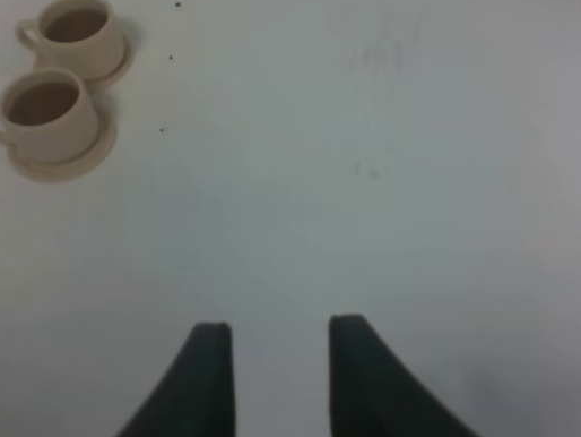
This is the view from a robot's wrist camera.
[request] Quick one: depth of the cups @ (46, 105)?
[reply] About 46.0 cm
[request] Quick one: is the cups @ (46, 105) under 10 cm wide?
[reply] Yes
